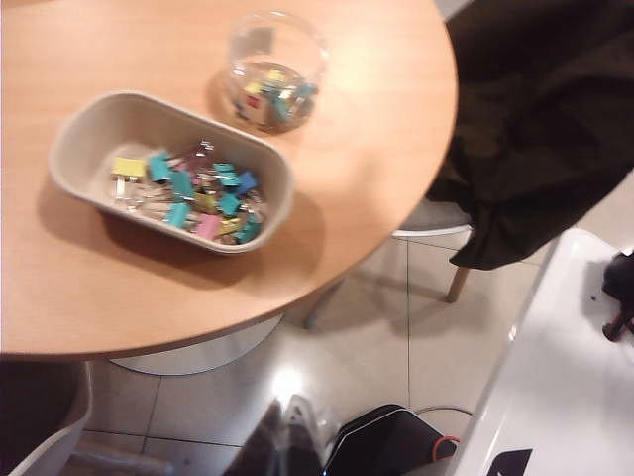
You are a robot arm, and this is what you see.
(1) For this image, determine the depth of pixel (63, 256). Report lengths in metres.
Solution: 0.363 metres
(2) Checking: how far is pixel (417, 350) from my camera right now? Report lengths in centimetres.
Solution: 117.3 centimetres
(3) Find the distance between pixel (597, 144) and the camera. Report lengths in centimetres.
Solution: 67.0 centimetres
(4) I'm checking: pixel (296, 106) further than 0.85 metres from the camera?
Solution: No
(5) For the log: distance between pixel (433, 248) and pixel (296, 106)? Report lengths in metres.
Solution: 0.950 metres
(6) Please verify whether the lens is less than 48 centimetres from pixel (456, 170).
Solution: No
